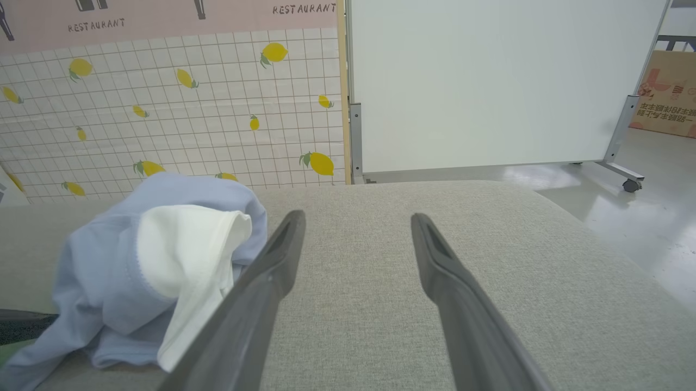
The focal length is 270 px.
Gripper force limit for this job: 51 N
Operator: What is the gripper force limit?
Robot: 51 N
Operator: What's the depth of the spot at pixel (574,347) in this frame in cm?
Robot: 20.3 centimeters
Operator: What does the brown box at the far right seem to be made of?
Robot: Cardboard
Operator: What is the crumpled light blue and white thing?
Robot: It is a piece of cloth, possibly a garment.
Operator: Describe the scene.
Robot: Two grey gripper fingers reach over a beige-grey surface, with a crumpled light blue and white cloth on the left. Behind it are a panel with a grid and yellow fruit pattern and a whiteboard on a wheeled stand. A brown box stands on the shiny floor at the far right.
